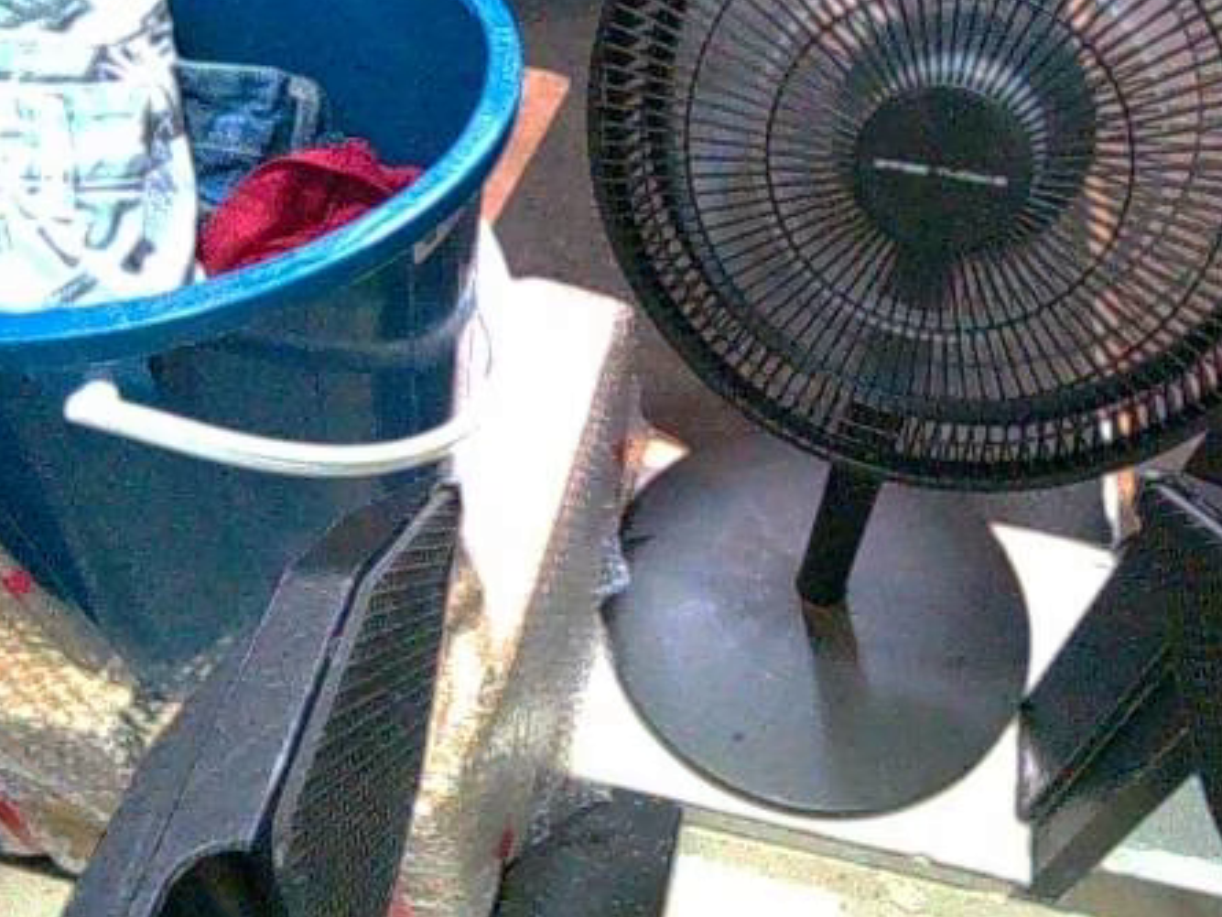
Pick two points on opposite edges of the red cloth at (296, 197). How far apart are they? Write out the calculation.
Actual span ~ 9.6 cm
Endpoints: (198, 246), (375, 158)
Span in pixels = sqrt((375 - 198)**2 + (246 - 158)**2) = 198 px
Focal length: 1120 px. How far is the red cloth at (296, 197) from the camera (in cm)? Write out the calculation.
Depth = focal length * actual span / span in pixels = 1120 * 9.6 / 198 = 54.3 cm
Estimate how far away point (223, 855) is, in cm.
6.7
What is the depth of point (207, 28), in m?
0.564
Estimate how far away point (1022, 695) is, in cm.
84.6
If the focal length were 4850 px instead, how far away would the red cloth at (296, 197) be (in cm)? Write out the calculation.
Depth = focal length * actual span / span in pixels = 4850 * 9.6 / 198 = 235.2 cm
